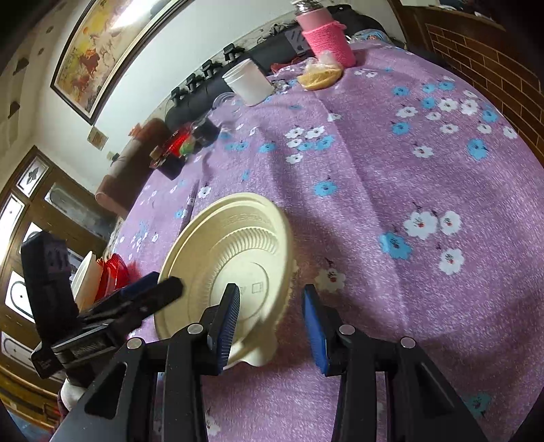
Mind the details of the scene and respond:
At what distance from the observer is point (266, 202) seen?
0.487 feet

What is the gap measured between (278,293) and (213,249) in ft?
0.366

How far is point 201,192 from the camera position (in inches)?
12.86

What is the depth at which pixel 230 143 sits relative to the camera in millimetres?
367

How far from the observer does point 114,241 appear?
2.122 metres

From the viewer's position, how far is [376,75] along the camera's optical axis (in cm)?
22.5

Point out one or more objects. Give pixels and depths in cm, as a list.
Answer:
- purple tablecloth (391, 177): 15.5 cm
- cream bowl (235, 265): 18.6 cm

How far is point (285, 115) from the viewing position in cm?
31.1

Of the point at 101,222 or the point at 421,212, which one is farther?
the point at 101,222

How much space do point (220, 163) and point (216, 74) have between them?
139.4cm

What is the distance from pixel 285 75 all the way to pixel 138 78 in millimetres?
1788

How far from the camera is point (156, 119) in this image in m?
1.599

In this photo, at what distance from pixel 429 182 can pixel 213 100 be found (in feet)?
5.169

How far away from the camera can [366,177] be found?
0.169 metres

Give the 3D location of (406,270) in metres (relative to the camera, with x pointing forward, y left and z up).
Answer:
(0.116, -0.092, -0.024)

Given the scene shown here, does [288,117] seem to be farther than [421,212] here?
Yes

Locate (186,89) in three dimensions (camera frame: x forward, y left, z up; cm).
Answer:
(136.7, 70.1, 124.1)
